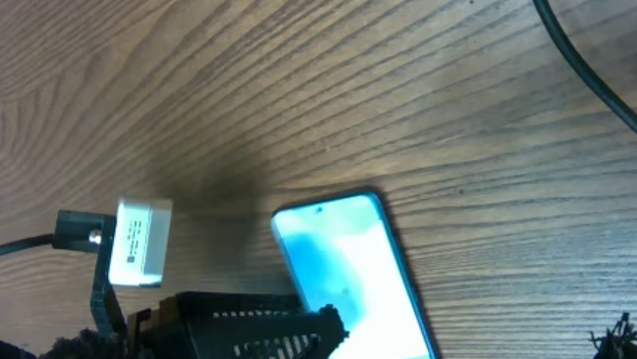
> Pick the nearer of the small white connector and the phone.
The small white connector
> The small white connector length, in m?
0.038m
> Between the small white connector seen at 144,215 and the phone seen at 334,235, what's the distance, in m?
0.099m
